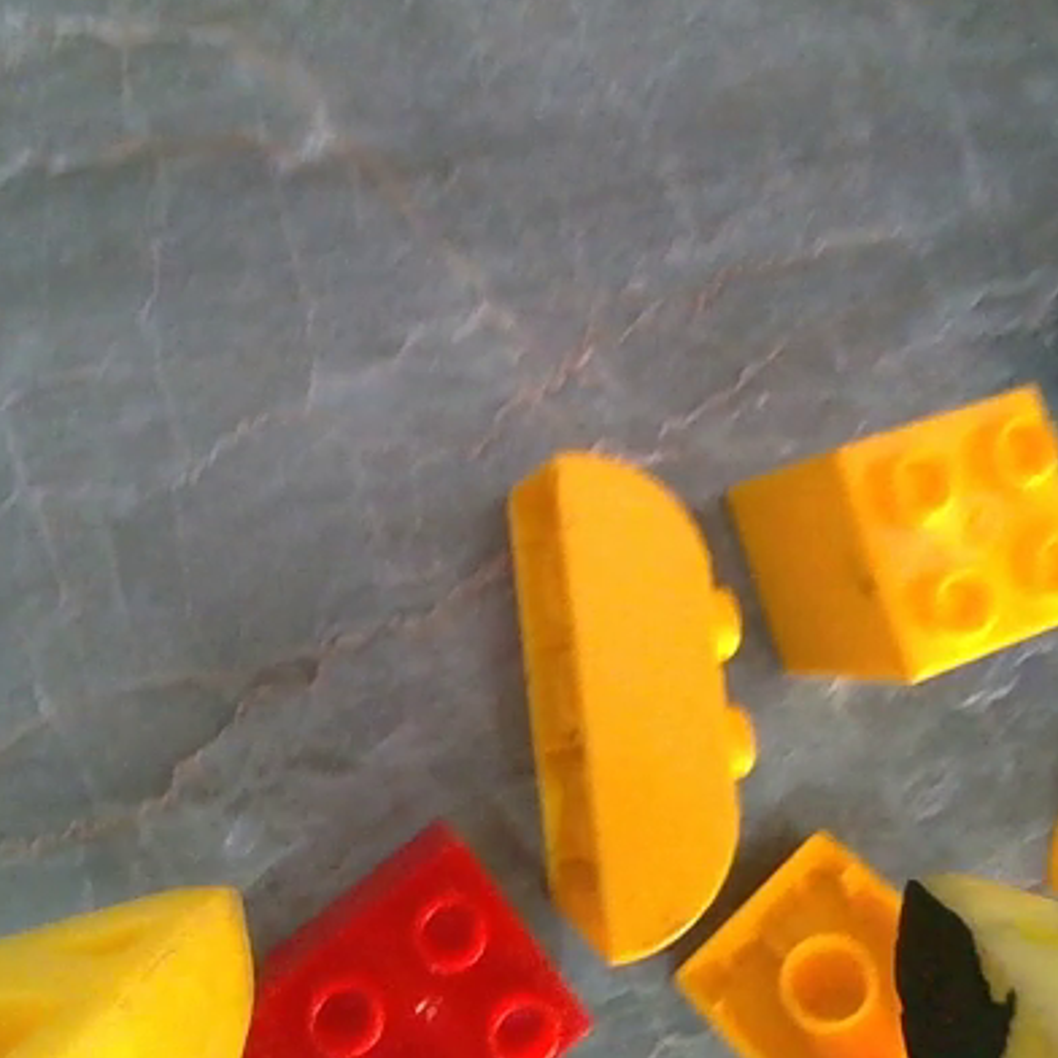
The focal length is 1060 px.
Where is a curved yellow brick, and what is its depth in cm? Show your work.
Pixel: (630, 632)
Endpoints: (609, 459), (667, 942)
Apparent span = sqrt((667 - 609)^2 + (942 - 459)^2) = 486 px
Physical span: about 6.1 cm
Depth = focal length * physical span / apparent span = 1060 * 6.1 / 486 = 13.3 cm
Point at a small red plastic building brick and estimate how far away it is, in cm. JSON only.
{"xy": [414, 1005], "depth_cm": 13.4}
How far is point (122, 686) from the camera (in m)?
0.15
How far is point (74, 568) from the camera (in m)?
0.15
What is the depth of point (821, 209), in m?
0.18
